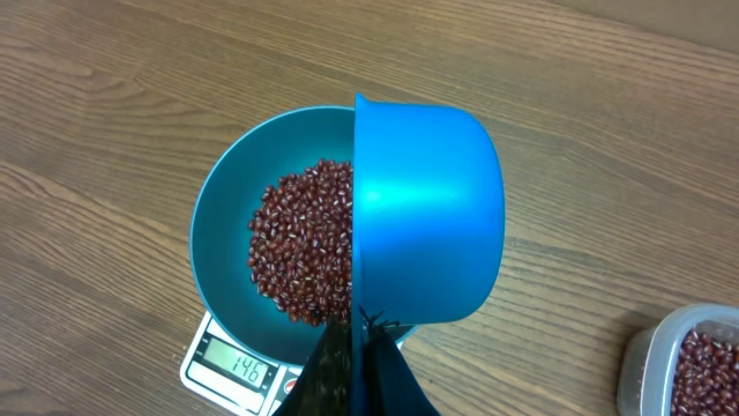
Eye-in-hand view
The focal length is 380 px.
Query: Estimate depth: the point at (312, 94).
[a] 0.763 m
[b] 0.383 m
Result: [b] 0.383 m
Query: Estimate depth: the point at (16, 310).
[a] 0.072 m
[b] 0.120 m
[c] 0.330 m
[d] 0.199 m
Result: [c] 0.330 m
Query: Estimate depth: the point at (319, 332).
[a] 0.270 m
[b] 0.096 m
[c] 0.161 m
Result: [a] 0.270 m
